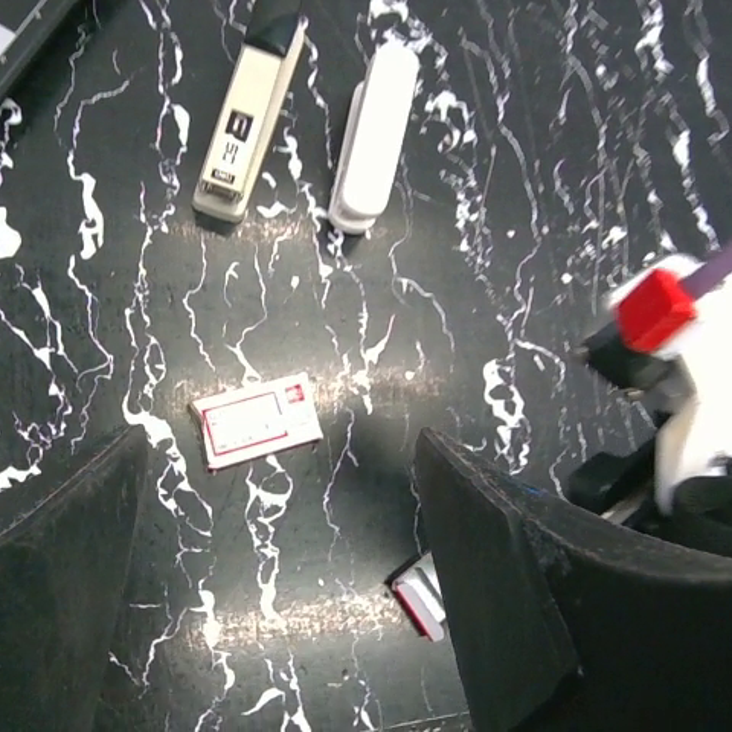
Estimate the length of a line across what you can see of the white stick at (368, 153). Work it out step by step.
Actual size ≈ 11.6 cm
Edge pixels: (349, 234), (396, 40)
Apparent size = √((396 − 349)² + (234 − 40)²) = 200 px
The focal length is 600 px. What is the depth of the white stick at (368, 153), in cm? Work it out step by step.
Depth = focal length × actual size ÷ apparent size = 600 × 11.6 ÷ 200 = 34.8 cm
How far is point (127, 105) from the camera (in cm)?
36.6
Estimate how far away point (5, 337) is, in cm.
32.6
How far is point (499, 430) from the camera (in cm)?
37.3
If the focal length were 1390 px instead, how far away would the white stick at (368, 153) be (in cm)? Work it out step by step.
Depth = focal length × actual size ÷ apparent size = 1390 × 11.6 ÷ 200 = 80.6 cm
